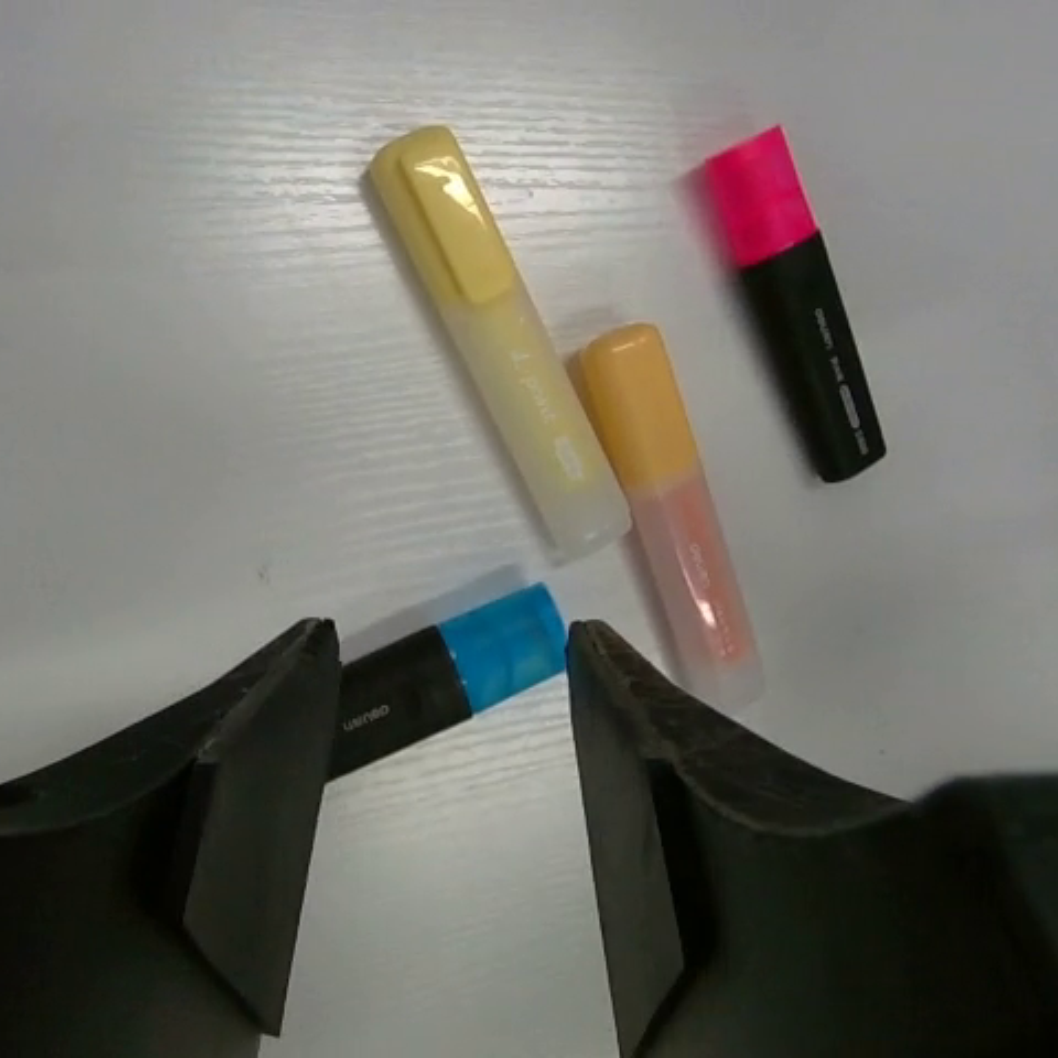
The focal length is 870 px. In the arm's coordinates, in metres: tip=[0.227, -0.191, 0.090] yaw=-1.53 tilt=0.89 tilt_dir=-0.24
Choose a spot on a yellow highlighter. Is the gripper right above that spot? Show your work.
Yellow highlighter: pixel (424, 181)
Where the gripper would land: (357, 590)
Error right in the picture: about 0.014 m
Error up in the picture: about 0.102 m
Picture right, in the arm's axes = (cos(yaw), sin(yaw)) = (cos(-1.53), sin(-1.53)) = (0.041, -0.999)
Picture up, in the arm's axes = (-sin(yaw), cos(yaw)) = (0.999, 0.041)
Move = error right * picture right + error up * picture up = 0.014 * (0.041, -0.999) + 0.102 * (0.999, 0.041) = (0.102, -0.010) m
Goal = tip + move = (0.227, -0.191) + (0.102, -0.010) = (0.329, -0.201) m
Distance to move = sqrt(0.102^2 + (-0.010)^2) = 0.102 m
Lined up (within 0.02 m)? 0.102 >= 0.02, so no
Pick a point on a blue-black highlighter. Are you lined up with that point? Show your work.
Blue-black highlighter: pixel (428, 682)
Where the gripper would land: (357, 590)
Error right in the picture: about 0.016 m
Error up in the picture: about -0.023 m
Picture right, in the arm's axes = (cos(yaw), sin(yaw)) = (cos(-1.53), sin(-1.53)) = (0.041, -0.999)
Picture up, in the arm's axes = (-sin(yaw), cos(yaw)) = (0.999, 0.041)
Move = error right * picture right + error up * picture up = 0.016 * (0.041, -0.999) + (-0.023) * (0.999, 0.041) = (-0.022, -0.017) m
Goal = tip + move = (0.227, -0.191) + (-0.022, -0.017) = (0.205, -0.208) m
Distance to move = sqrt((-0.022)^2 + (-0.017)^2) = 0.028 m
Lined up (within 0.02 m)? 0.028 >= 0.02, so no
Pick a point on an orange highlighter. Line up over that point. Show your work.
Orange highlighter: pixel (635, 402)
Where the gripper would land: (357, 590)
Error right in the picture: about 0.072 m
Error up in the picture: about 0.050 m
Picture right, in the arm's axes = (cos(yaw), sin(yaw)) = (cos(-1.53), sin(-1.53)) = (0.041, -0.999)
Picture up, in the arm's axes = (-sin(yaw), cos(yaw)) = (0.999, 0.041)
Move = error right * picture right + error up * picture up = 0.072 * (0.041, -0.999) + 0.050 * (0.999, 0.041) = (0.053, -0.070) m
Goal = tip + move = (0.227, -0.191) + (0.053, -0.070) = (0.280, -0.261) m
Distance to move = sqrt(0.053^2 + (-0.070)^2) = 0.088 m
Lined up already (within 0.02 m)? 0.088 >= 0.02, so no
